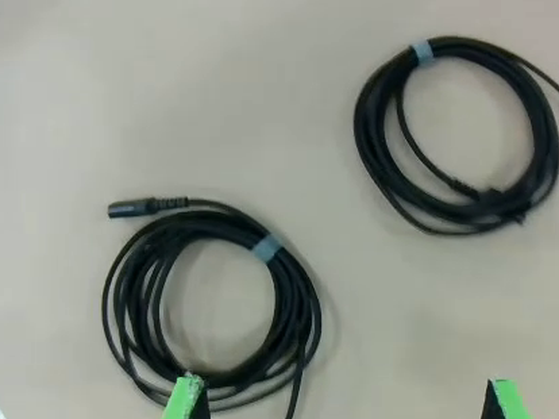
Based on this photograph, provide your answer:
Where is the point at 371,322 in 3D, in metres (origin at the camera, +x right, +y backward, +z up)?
(0.060, -0.310, -0.073)

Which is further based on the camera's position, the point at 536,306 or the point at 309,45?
the point at 309,45

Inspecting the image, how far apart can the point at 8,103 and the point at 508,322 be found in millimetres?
424

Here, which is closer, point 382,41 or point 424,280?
point 424,280

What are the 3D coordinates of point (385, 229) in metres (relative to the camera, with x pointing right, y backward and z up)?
(0.070, -0.317, -0.012)

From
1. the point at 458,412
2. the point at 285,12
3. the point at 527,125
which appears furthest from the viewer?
the point at 285,12

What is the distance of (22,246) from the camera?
34.5cm

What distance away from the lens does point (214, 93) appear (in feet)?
1.125

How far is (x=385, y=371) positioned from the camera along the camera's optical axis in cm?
30.5

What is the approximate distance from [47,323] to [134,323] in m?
0.081

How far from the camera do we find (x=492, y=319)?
0.988ft

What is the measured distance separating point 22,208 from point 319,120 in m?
0.236

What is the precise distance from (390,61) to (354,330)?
0.186 meters

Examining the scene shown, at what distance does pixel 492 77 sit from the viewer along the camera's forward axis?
0.324 m

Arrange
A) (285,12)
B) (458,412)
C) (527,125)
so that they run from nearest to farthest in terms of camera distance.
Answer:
(458,412)
(527,125)
(285,12)

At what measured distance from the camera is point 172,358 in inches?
12.26

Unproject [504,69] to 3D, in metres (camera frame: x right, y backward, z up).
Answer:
(0.157, -0.315, 0.104)

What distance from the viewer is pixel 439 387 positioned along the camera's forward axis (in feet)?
0.981

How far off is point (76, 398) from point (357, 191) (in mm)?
254

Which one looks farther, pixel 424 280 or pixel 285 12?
pixel 285 12

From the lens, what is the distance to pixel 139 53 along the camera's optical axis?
35.5 centimetres

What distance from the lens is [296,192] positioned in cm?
32.7

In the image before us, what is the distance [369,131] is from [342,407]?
184mm
